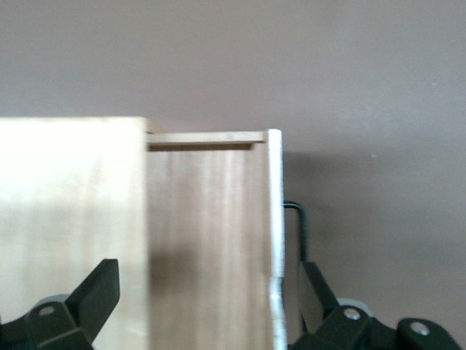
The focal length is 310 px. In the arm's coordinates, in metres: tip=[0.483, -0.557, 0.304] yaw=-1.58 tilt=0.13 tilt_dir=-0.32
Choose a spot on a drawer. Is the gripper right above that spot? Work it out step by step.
Drawer: pixel (211, 238)
Going straight down, the gripper lands at: (214, 223)
Error right in the image ≈ -0.004 m
Error up in the image ≈ -0.017 m
Image right, in the arm's axes = (cos(yaw), sin(yaw)) = (cos(-1.58), sin(-1.58)) = (-0.009, -1.000)
Image up, in the arm's axes = (-sin(yaw), cos(yaw)) = (1.000, -0.009)
Move = error right × image right + error up × image up = -0.004 × (-0.009, -1.000) + (-0.017) × (1.000, -0.009) = (-0.017, 0.004) m
New position = tip + move = (0.483, -0.557) + (-0.017, 0.004) = (0.466, -0.553) m
Distance to move = √((-0.017)² + 0.004²) = 0.017 m
Lined up (within 0.02 m)? 0.017 < 0.02, so yes
